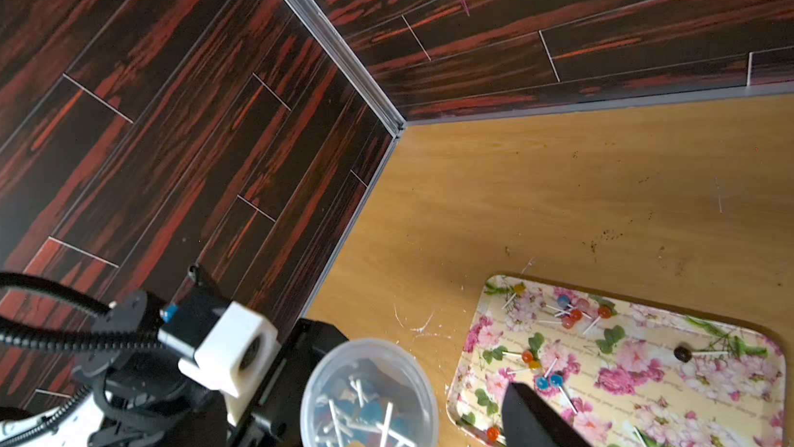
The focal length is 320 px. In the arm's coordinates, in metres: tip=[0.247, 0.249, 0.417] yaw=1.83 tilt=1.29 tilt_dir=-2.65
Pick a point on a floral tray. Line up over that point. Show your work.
Floral tray: at (703, 408)
Spot straight below the gripper: (433, 433)
Error right in the picture ≈ 0.106 m
Error up in the picture ≈ 0.064 m
Picture right, in the arm's axes = (cos(yaw), sin(yaw)) = (cos(1.83), sin(1.83)) = (-0.256, 0.967)
Picture up, in the arm's axes = (-sin(yaw), cos(yaw)) = (-0.967, -0.256)
Move = error right · picture right + error up · picture up = 0.106 · (-0.256, 0.967) + 0.064 · (-0.967, -0.256) = (-0.089, 0.086) m
Goal = tip + move = (0.247, 0.249) + (-0.089, 0.086) = (0.158, 0.335) m
Distance to move = √((-0.089)² + 0.086²) = 0.124 m
Lined up before the move (within 0.02 m)? 0.124 ≥ 0.02, so no
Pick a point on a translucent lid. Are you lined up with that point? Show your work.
Translucent lid: at (368, 416)
Spot straight below the gripper: (433, 433)
Error right in the picture ≈ -0.025 m
Error up in the picture ≈ 0.007 m
Picture right, in the arm's axes = (cos(yaw), sin(yaw)) = (cos(1.83), sin(1.83)) = (-0.256, 0.967)
Picture up, in the arm's axes = (-sin(yaw), cos(yaw)) = (-0.967, -0.256)
Move = error right · picture right + error up · picture up = -0.025 · (-0.256, 0.967) + 0.007 · (-0.967, -0.256) = (0.000, -0.026) m
Goal = tip + move = (0.247, 0.249) + (0.000, -0.026) = (0.247, 0.223) m
Distance to move = √(0.000² + (-0.026)²) = 0.026 m
Lined up (within 0.02 m)? 0.026 ≥ 0.02, so no
